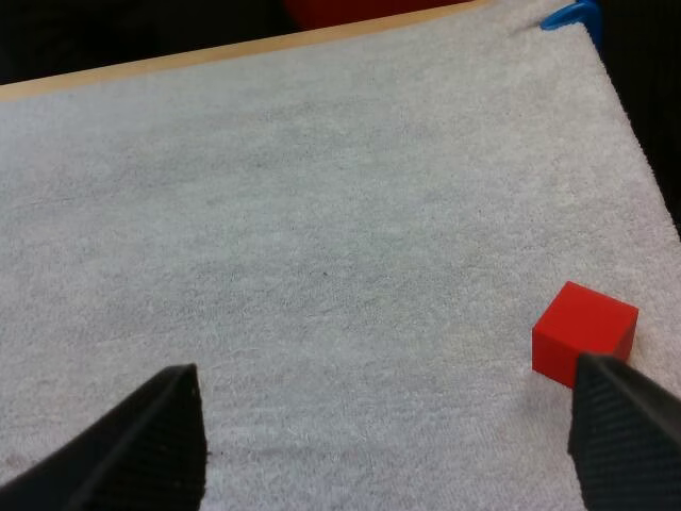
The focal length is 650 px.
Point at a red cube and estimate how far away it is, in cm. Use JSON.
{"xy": [582, 319], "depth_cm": 33.8}
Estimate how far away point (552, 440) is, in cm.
33.5
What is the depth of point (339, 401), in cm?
37.4
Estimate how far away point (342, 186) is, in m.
0.511
